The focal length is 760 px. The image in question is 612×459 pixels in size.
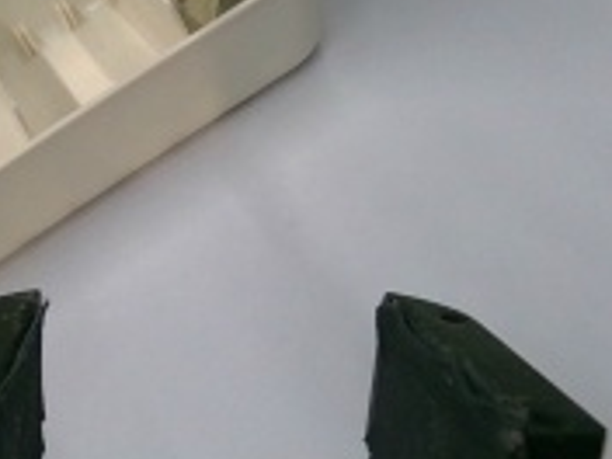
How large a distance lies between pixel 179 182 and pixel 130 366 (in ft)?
0.282

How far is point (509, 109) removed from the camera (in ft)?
0.990

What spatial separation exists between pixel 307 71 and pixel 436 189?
88 mm

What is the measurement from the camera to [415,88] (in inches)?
12.53

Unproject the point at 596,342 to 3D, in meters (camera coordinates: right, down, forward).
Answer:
(0.081, 0.033, 0.240)

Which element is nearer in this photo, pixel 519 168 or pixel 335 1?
pixel 519 168

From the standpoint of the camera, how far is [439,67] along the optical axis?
1.058 ft

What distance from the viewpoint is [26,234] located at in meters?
0.298

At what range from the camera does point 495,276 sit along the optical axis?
0.851 feet

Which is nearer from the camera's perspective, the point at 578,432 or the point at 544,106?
the point at 578,432

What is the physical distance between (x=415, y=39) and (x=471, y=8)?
2.6 cm

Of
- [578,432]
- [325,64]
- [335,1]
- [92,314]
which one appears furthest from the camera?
[335,1]

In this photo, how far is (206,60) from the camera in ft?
0.968

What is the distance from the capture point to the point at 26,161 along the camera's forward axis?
10.72 inches

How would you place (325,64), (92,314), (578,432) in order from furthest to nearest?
(325,64) → (92,314) → (578,432)

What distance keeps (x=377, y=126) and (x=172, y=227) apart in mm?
89

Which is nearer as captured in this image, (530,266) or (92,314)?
(530,266)

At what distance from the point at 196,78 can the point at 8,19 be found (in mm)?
141

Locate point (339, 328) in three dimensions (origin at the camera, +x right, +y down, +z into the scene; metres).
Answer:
(0.010, 0.033, 0.258)

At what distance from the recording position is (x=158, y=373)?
26.1 cm

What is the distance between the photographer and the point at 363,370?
24.8 cm

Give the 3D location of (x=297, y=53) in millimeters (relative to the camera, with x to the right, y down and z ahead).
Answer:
(-5, -72, 327)

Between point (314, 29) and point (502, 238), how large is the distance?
118 mm
